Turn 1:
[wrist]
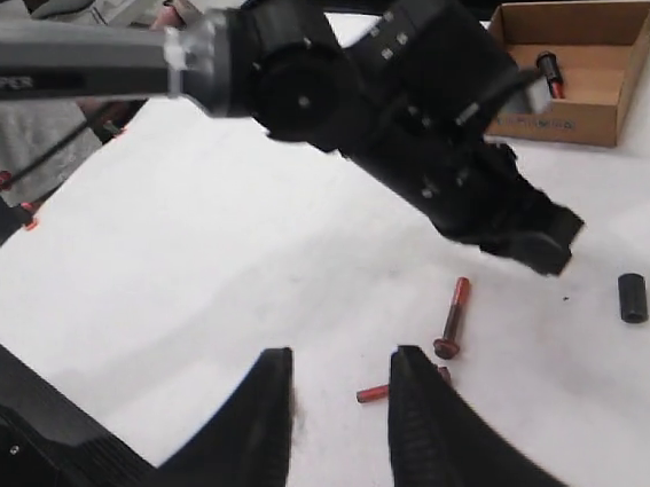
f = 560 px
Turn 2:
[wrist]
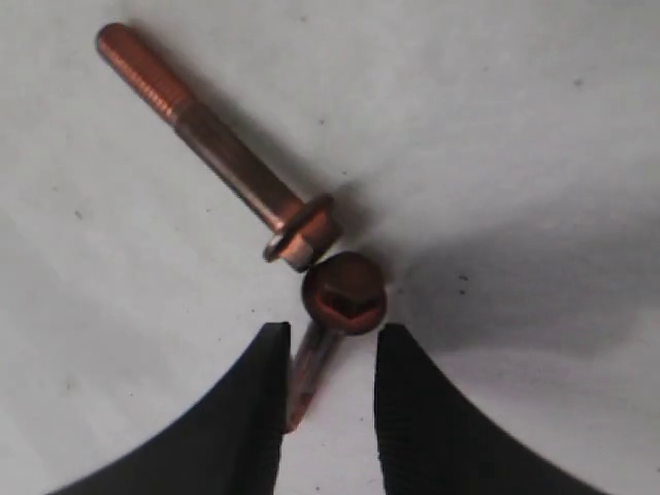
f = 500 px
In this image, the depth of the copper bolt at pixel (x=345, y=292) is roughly 10.8 centimetres.
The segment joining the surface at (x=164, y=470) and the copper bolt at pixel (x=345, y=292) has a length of 5.1 centimetres.
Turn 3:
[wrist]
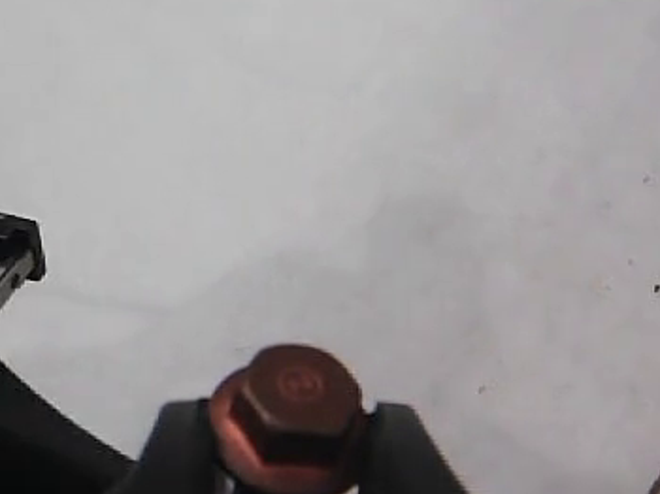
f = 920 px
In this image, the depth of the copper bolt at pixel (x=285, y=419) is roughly 10.3 centimetres.
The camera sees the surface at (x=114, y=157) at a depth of 41.2 centimetres.
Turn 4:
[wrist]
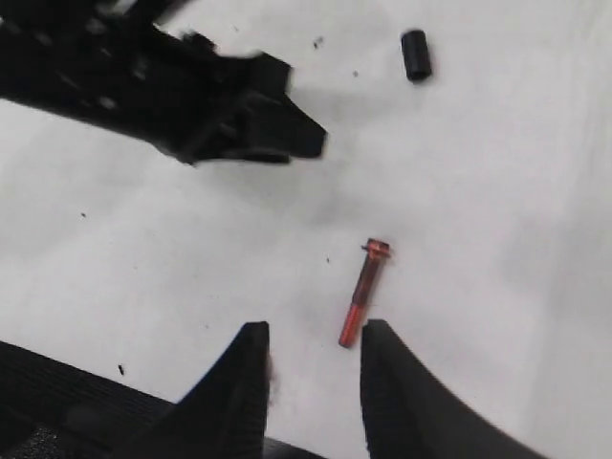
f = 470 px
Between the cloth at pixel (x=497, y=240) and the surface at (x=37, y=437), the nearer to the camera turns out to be the cloth at pixel (x=497, y=240).
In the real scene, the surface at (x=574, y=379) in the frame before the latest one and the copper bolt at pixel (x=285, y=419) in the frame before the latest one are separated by 23.2 centimetres, point to point.
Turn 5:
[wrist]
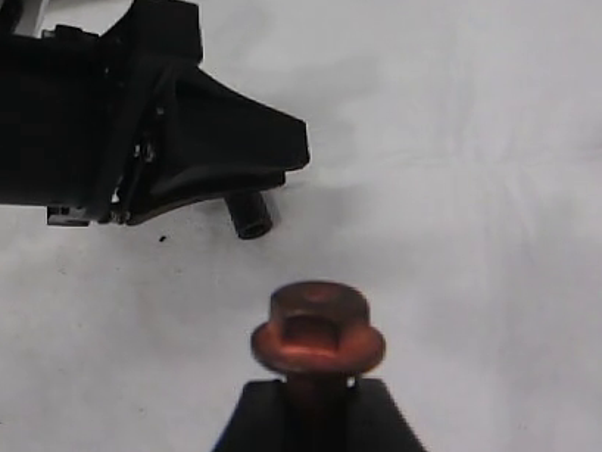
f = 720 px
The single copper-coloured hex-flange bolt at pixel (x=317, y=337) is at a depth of 10.0 centimetres.
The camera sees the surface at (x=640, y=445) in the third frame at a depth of 30.3 centimetres.
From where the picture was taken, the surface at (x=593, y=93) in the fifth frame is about 34.7 centimetres away.
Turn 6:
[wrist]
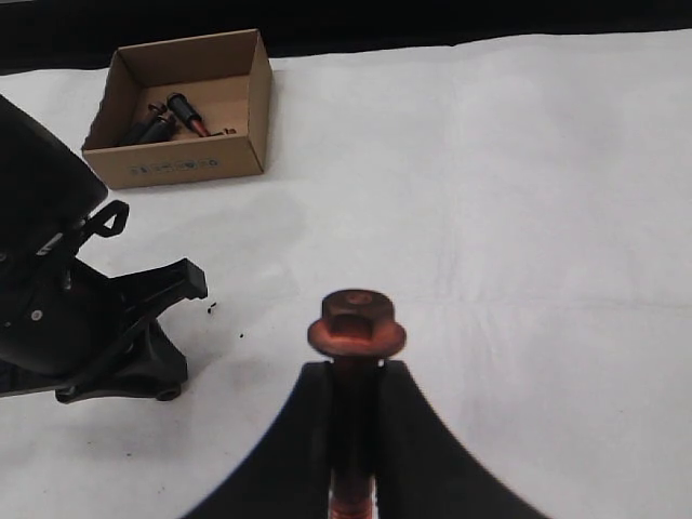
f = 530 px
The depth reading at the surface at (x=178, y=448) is 36.3 centimetres.
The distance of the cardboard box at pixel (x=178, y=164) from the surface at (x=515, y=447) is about 34.9 centimetres.
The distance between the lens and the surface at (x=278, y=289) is 42.0 centimetres.
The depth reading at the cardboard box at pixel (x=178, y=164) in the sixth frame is 46.9 centimetres.
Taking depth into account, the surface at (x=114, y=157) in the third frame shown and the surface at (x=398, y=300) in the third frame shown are 15.2 centimetres apart.
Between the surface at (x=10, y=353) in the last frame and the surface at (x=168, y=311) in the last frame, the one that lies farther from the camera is the surface at (x=168, y=311) in the last frame.
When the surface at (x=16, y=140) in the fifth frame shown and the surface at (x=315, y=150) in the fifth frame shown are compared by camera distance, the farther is the surface at (x=315, y=150) in the fifth frame shown.
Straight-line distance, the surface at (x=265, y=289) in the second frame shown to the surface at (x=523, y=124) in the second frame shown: 8.0 centimetres.
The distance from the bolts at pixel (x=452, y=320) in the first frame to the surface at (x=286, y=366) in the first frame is 35.2 centimetres.
